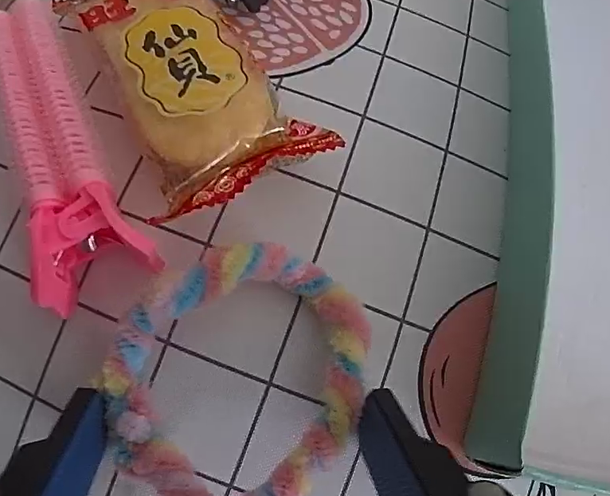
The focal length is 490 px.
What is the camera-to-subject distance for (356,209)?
0.142 metres

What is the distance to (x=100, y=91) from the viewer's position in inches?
5.46

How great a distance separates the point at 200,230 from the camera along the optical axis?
0.132 metres

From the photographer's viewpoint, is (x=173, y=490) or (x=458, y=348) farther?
(x=458, y=348)

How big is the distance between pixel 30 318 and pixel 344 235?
0.090 m

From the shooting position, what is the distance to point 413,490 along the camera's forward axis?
83 mm

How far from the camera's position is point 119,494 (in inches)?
4.27

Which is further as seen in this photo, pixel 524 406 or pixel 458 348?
pixel 458 348

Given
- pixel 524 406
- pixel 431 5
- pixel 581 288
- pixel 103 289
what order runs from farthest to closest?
pixel 431 5, pixel 581 288, pixel 103 289, pixel 524 406

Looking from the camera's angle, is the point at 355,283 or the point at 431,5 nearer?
the point at 355,283

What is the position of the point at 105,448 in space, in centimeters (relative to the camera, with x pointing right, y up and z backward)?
(-4.7, -4.9, -10.4)

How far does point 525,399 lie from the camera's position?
10.2cm

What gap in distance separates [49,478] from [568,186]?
0.564 ft

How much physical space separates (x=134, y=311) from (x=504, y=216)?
11.4cm

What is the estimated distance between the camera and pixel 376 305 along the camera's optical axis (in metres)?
0.134

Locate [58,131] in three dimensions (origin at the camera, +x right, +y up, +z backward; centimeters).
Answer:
(-6.0, 3.0, -10.9)

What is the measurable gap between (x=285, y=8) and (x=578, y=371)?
0.515 ft

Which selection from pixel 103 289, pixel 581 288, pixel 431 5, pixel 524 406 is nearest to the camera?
pixel 524 406

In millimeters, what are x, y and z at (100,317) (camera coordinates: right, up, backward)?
(-53, -18, -120)

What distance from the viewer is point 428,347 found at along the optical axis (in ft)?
0.435

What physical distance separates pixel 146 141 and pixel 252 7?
0.069 meters

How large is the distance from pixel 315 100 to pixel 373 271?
0.187 feet

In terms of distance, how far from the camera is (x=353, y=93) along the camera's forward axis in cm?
15.4
